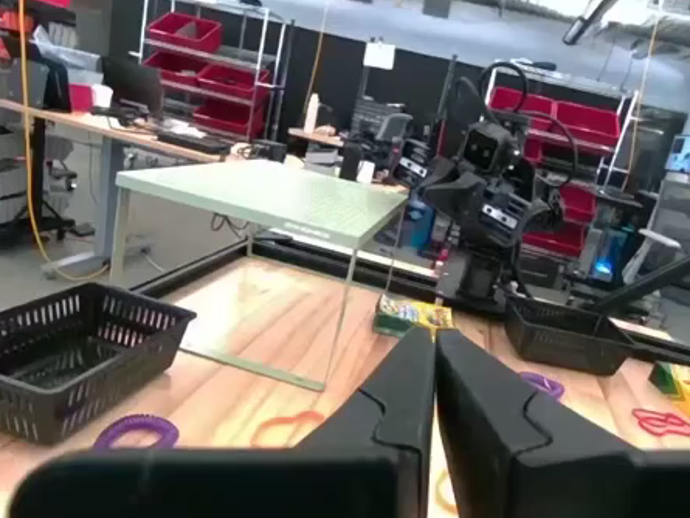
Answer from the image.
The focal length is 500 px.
Pixel (357, 475) and pixel (661, 245) differ in depth, and the closer of them is pixel (357, 475).
From the viewpoint of this photo, pixel (329, 103) is 4.14 m away.
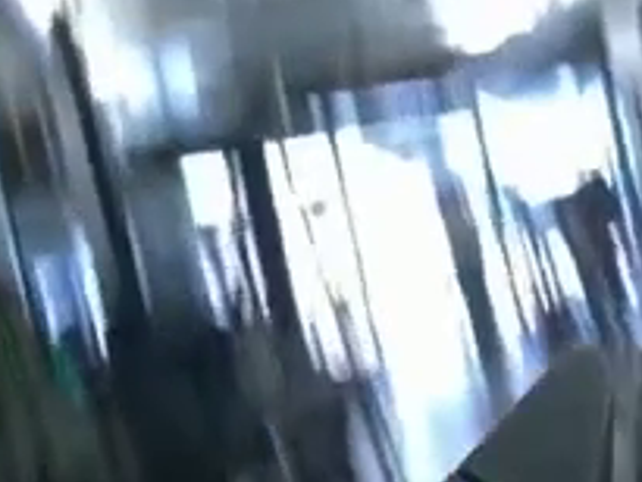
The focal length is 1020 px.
From the viewpoint of this photo, pixel (123, 161) is 3.38 m away.
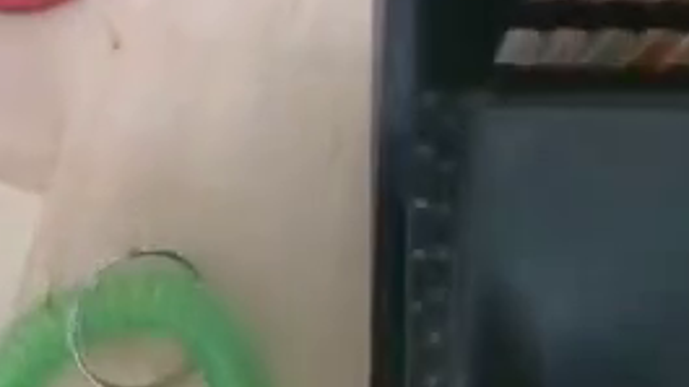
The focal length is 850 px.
From the viewpoint of this photo, pixel (227, 341) is 0.14 m away.
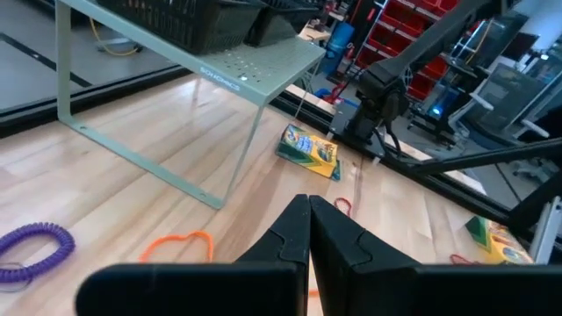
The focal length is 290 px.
From the viewpoint of this photo, pixel (533, 215) is 0.54 m away.
